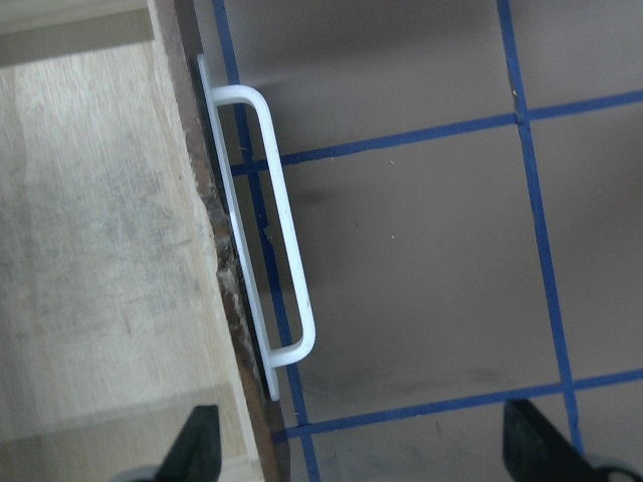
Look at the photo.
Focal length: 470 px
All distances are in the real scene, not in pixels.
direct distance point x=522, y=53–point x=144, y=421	41.6 centimetres
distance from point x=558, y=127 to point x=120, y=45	35.1 centimetres
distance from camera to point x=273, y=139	27.2 centimetres
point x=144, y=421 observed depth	31.0 centimetres
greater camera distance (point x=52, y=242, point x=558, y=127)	point x=558, y=127
